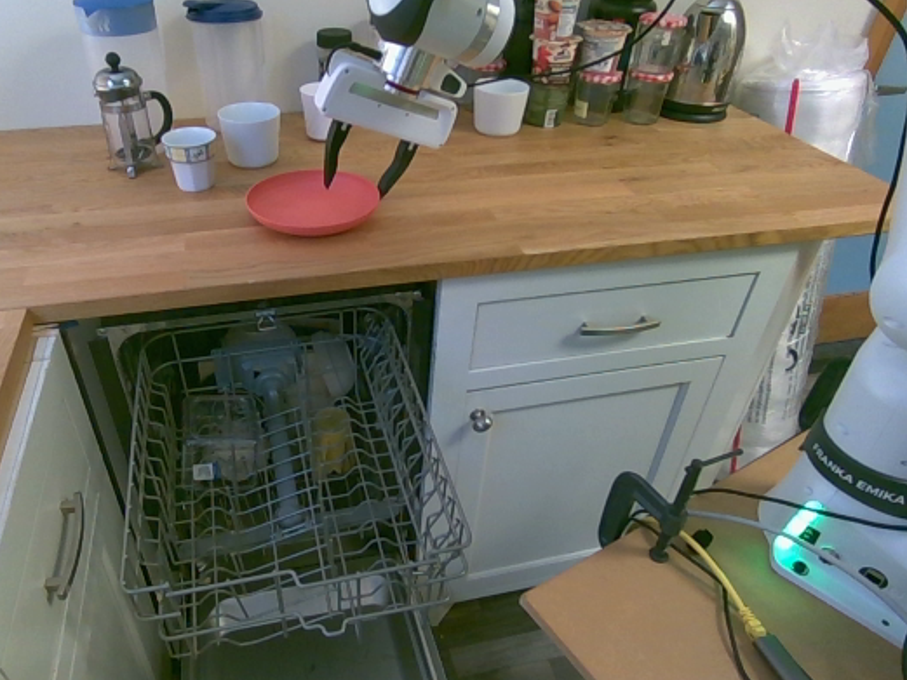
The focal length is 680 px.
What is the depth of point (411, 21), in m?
0.733
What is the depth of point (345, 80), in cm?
88.3
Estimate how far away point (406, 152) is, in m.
0.983
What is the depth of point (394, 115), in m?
0.934
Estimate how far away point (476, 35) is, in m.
0.776
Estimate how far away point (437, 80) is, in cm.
90.3
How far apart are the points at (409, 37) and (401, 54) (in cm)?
11.7
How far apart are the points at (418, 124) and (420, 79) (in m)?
0.077
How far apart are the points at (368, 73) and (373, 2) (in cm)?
13.8
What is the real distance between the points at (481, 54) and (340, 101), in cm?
19.5
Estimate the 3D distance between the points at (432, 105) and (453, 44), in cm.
16.6
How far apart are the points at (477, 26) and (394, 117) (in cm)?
19.2
